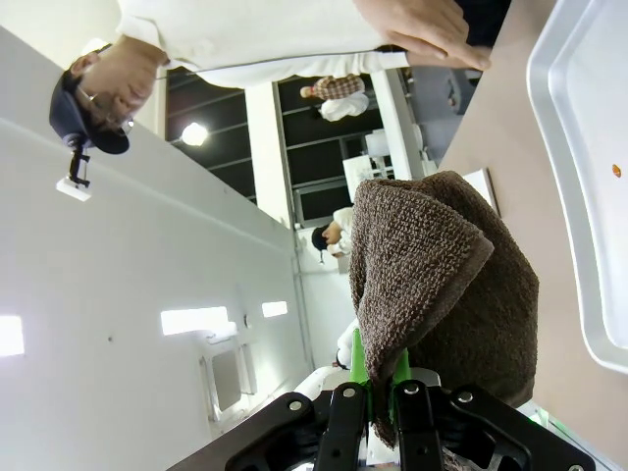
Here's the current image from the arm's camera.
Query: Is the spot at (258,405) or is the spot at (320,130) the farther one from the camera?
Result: the spot at (320,130)
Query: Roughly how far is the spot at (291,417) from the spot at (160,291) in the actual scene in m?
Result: 2.66 m
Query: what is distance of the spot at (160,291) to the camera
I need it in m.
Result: 2.50 m
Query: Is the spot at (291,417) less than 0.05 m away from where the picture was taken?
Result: no
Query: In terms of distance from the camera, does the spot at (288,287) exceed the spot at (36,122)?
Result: yes
